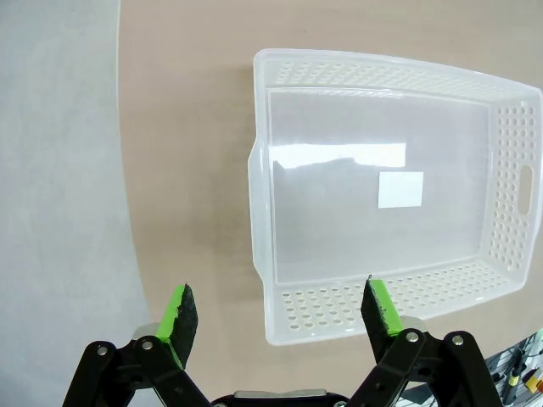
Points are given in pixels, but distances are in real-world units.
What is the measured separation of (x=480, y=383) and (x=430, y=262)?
0.864 feet

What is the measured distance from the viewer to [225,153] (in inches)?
10.39

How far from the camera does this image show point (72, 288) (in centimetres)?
104.2

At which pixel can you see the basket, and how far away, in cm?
(264, 213), 20.2 cm

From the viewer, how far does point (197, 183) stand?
267mm

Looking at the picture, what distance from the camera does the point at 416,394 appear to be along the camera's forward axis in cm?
53.9

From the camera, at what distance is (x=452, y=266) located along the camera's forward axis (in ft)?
1.024

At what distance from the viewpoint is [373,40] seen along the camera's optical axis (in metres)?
0.250

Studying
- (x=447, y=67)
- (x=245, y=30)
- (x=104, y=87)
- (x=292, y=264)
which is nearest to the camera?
(x=447, y=67)

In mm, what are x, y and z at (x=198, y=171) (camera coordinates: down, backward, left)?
(-32, -265, 64)

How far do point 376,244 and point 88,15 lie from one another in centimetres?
119.0

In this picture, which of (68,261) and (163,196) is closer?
(163,196)

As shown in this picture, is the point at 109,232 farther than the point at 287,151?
Yes

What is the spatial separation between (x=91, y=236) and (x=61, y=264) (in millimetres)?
213

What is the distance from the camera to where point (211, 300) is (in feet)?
0.966

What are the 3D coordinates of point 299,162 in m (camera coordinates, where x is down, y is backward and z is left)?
(-0.041, -0.271, -0.025)

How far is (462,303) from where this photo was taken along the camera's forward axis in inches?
9.50

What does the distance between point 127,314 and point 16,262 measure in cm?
57.6
